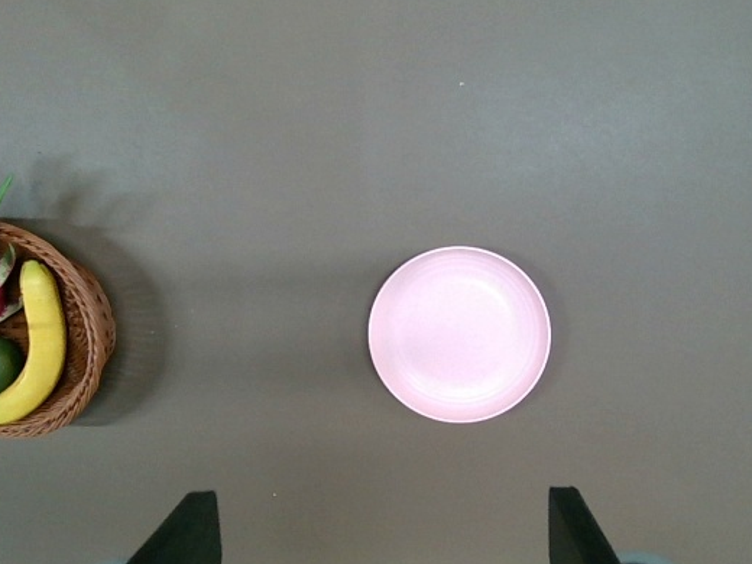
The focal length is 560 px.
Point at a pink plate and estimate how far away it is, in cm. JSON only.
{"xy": [459, 333], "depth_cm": 61.6}
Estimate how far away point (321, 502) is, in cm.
68.4
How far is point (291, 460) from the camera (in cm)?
67.7
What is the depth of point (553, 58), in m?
0.56
